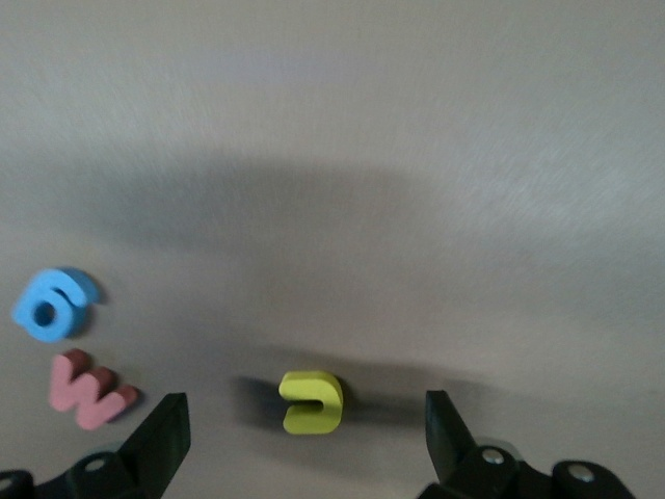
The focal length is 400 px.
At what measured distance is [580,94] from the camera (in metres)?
0.138

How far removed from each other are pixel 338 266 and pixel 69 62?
133mm

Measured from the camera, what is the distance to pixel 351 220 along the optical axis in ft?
0.502

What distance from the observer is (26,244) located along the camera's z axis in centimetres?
17.0

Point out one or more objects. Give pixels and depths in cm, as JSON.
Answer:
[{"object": "small yellow letter", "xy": [313, 401], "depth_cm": 16.4}]

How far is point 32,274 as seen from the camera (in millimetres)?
172

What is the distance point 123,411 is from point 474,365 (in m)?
0.152

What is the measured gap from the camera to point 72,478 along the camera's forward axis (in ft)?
0.322

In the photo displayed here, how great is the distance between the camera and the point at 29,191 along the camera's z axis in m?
0.167

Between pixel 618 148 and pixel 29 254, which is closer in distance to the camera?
pixel 618 148

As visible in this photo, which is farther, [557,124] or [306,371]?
[306,371]

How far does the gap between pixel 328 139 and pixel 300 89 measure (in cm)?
2.1

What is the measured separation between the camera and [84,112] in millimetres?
159

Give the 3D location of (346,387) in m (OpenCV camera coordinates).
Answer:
(0.005, 0.055, 0.163)

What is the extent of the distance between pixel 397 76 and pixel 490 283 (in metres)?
0.083

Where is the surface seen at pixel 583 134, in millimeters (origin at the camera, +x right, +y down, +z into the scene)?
(87, -41, 140)

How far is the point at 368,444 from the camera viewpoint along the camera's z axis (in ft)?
0.541

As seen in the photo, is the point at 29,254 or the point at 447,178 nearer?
the point at 447,178
